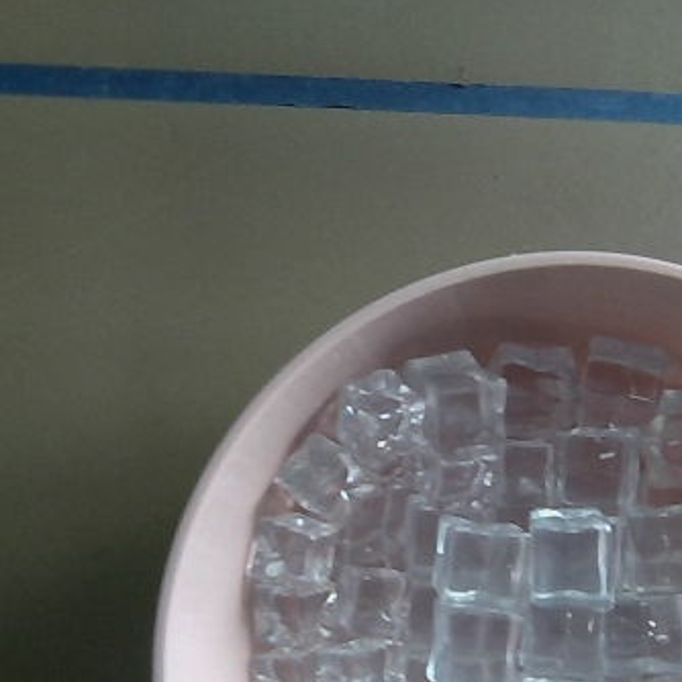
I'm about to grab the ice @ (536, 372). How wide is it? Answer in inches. about 0.8 in
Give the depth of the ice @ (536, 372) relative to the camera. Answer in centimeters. about 27.6 cm
